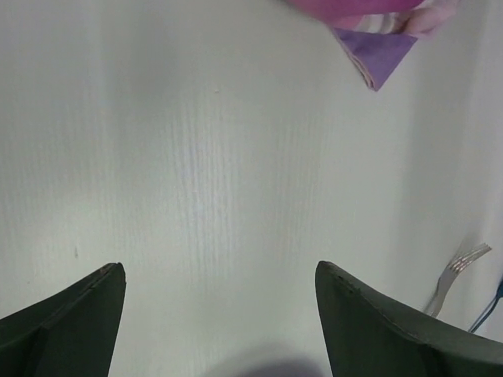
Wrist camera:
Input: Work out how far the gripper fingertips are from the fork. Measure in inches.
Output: 15.2 inches
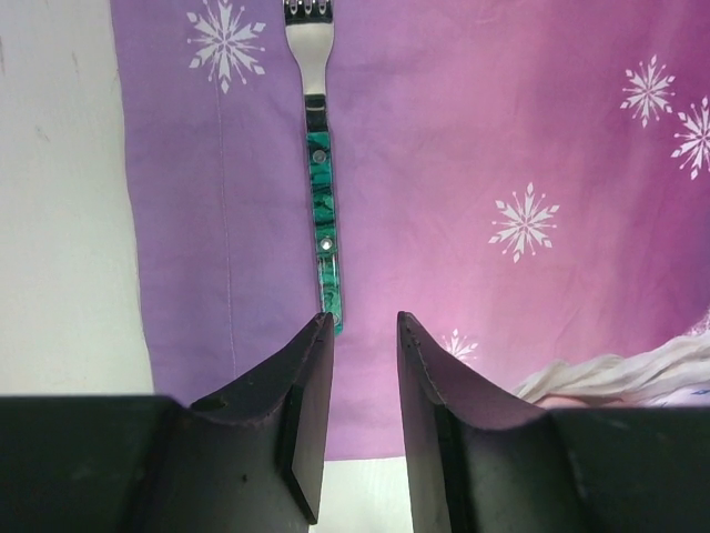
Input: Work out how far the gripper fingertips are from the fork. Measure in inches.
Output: 6.0 inches
